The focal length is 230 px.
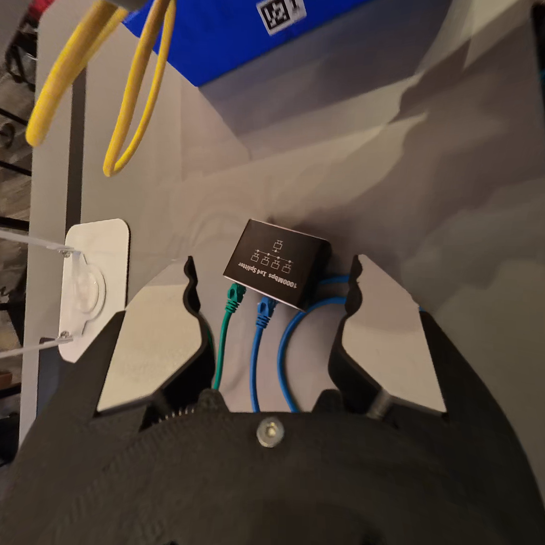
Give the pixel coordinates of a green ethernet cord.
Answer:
[233, 301]

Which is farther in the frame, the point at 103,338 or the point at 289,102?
the point at 289,102

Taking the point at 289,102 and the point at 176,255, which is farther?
the point at 176,255

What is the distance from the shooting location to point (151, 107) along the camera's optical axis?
0.592 feet

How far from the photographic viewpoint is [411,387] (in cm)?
6.1

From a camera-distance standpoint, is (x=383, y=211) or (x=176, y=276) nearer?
(x=176, y=276)

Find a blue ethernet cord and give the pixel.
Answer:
[265, 309]

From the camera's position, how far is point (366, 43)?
214 millimetres

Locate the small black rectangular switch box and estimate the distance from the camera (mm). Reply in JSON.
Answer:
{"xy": [277, 262], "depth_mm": 202}

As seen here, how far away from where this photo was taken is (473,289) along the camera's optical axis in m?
0.172

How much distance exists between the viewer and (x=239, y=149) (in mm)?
267

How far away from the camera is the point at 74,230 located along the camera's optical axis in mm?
391

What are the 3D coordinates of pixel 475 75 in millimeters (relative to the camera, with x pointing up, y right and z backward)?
(154, 159, -179)

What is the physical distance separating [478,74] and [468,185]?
0.288ft

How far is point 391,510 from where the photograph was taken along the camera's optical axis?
3.9 centimetres

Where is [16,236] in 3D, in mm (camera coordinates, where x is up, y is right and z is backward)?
(46, -329, -294)

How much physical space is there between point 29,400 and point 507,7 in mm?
817

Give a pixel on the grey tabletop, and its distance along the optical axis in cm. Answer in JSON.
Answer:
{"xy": [383, 176], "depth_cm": 20.2}

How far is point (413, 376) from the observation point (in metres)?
0.064

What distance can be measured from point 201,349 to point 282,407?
0.195m

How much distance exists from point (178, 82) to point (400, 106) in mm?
290
